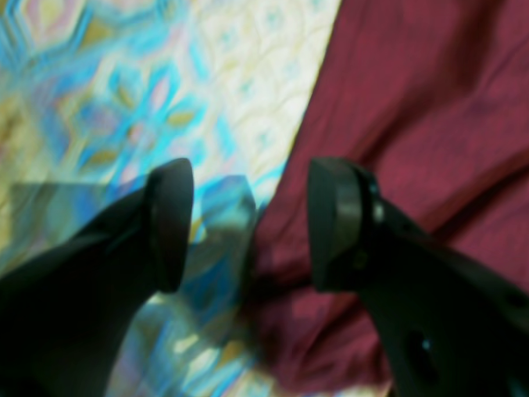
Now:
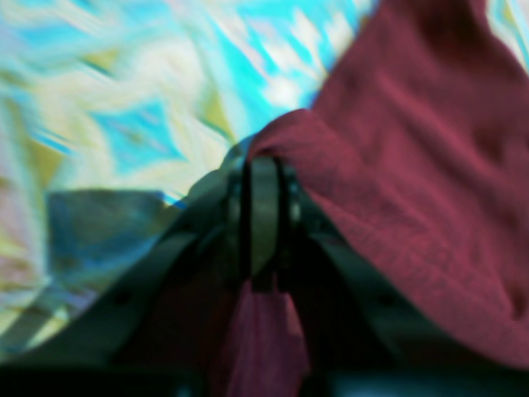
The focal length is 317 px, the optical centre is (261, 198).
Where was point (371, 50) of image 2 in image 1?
out of view
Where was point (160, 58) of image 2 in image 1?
out of view
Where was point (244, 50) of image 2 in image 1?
out of view
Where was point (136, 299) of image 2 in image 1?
on the gripper
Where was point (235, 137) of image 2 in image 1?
out of view
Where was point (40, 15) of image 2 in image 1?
out of view
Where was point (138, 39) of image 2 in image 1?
out of view
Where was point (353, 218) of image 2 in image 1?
out of view
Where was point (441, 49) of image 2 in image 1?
out of view
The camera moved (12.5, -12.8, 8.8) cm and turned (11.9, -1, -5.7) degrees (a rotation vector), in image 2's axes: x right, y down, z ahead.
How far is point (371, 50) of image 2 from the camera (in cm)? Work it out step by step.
In image 1: out of view, so can't triangulate
Depth: about 15.6 cm
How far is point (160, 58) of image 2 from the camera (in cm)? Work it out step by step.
In image 1: out of view, so can't triangulate
Depth: about 13.7 cm
